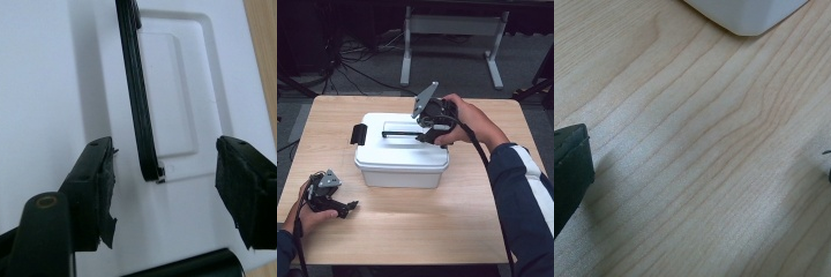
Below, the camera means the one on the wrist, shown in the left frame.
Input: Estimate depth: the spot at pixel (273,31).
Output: 0.382 m
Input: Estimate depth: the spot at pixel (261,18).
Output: 0.379 m
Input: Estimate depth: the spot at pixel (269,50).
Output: 0.374 m
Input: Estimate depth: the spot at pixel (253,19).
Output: 0.374 m
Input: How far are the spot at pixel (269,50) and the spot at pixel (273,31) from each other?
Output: 0.034 m
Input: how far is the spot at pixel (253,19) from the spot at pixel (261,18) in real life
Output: 0.017 m
